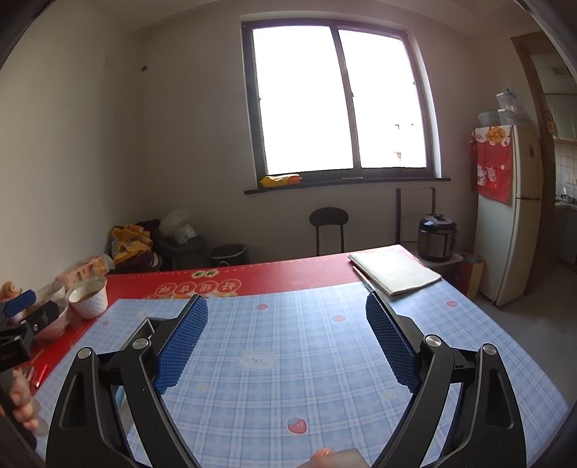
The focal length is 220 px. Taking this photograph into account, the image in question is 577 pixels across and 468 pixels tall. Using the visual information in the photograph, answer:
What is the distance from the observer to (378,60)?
1229mm

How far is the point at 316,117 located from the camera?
1.378 metres

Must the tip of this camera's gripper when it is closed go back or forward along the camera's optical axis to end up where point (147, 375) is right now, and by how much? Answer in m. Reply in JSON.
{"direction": "back", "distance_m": 0.078}

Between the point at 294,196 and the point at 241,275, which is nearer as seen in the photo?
the point at 241,275

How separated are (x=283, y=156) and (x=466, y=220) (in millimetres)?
1601

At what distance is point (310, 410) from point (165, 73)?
1.888 metres

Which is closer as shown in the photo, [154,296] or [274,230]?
[154,296]

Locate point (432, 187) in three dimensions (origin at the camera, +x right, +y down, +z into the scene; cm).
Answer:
(111.0, -39.4, 137.6)

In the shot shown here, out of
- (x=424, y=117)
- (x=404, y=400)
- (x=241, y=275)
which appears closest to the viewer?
(x=404, y=400)

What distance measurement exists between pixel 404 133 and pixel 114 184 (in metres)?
2.058

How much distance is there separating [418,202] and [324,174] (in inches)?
28.65

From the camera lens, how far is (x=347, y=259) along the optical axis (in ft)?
2.296

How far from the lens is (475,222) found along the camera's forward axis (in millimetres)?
1414

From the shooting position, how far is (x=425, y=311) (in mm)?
383

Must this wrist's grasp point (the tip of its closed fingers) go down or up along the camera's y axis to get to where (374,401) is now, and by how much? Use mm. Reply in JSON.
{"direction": "down", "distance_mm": 186}

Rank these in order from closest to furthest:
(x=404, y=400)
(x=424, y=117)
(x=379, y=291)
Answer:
(x=404, y=400) < (x=379, y=291) < (x=424, y=117)

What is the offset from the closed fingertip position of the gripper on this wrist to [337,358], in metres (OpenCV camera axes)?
(0.086, 0.161, 0.194)

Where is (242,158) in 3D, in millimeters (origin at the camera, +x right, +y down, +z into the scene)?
(-261, -509, 1316)

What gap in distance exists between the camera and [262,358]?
1.137 ft

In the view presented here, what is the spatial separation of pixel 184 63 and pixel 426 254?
207.6cm

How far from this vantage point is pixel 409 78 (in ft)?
4.157

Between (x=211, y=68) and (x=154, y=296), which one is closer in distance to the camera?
(x=154, y=296)

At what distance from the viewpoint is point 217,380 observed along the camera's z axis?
0.298m

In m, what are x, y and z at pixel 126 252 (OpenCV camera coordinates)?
(-0.779, 0.065, 0.897)

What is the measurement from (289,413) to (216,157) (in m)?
1.381

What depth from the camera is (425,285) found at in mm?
465

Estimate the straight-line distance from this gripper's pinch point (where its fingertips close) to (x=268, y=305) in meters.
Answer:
0.399
